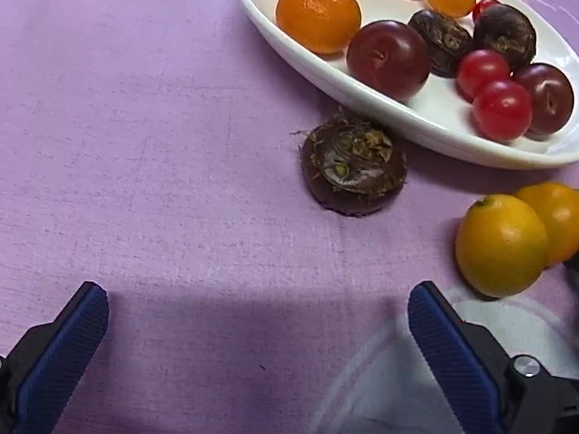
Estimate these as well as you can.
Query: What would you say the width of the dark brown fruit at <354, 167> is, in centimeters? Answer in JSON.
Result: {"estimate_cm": 4.1}
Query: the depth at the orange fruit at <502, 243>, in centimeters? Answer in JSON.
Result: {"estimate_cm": 11.2}
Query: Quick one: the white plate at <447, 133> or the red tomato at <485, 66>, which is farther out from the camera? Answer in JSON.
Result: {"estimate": "red tomato"}
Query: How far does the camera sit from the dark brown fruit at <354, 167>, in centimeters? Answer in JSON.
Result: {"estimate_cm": 13.9}
